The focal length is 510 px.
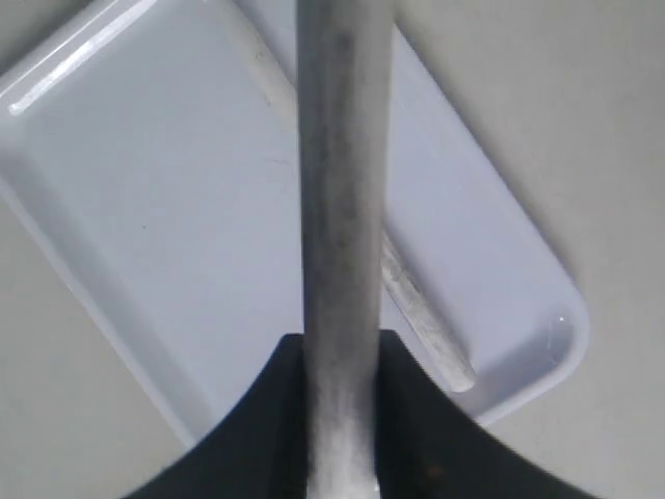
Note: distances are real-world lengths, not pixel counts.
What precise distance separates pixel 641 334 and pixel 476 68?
5.68 inches

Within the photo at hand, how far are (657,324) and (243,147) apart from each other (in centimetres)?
20.9

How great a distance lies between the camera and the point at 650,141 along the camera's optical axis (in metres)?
0.232

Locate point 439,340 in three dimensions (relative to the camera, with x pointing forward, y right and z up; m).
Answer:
(0.243, 0.051, -0.052)

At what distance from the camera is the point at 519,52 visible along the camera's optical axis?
0.232m

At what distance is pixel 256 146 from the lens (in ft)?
0.794

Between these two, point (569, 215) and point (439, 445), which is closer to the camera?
point (439, 445)

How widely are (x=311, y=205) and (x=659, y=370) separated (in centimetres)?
23.3

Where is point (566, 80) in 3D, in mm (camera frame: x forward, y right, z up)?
(232, 106, 67)

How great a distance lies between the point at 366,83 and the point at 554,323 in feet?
0.666

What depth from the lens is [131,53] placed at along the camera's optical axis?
24.3cm

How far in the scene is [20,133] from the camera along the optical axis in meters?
0.250

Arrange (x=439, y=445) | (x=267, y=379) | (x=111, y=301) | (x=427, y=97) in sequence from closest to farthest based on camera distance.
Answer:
(x=439, y=445), (x=267, y=379), (x=427, y=97), (x=111, y=301)

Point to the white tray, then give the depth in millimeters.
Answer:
(157, 199), 248 millimeters

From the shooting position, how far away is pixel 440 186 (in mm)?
237

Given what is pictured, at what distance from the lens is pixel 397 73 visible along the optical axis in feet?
0.767

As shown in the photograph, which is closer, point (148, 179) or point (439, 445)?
point (439, 445)

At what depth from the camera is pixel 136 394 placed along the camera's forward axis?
0.847 ft
